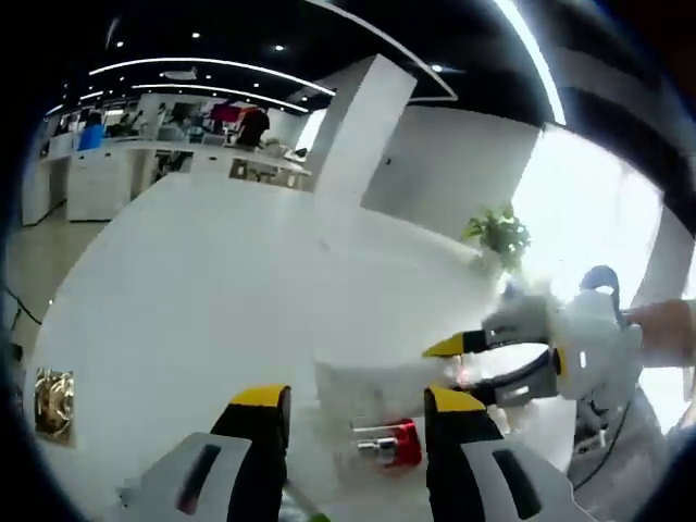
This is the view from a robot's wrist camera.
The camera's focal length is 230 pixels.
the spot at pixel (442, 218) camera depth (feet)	8.2
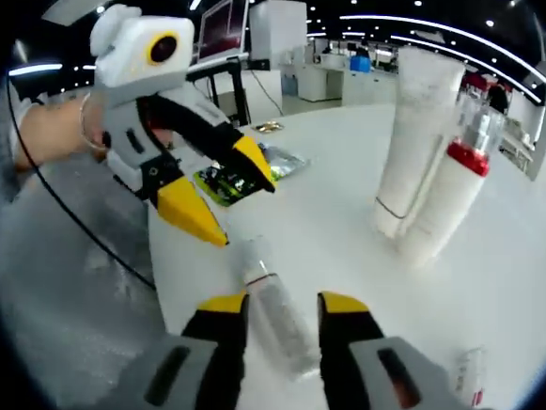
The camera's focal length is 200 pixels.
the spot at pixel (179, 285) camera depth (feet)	0.5
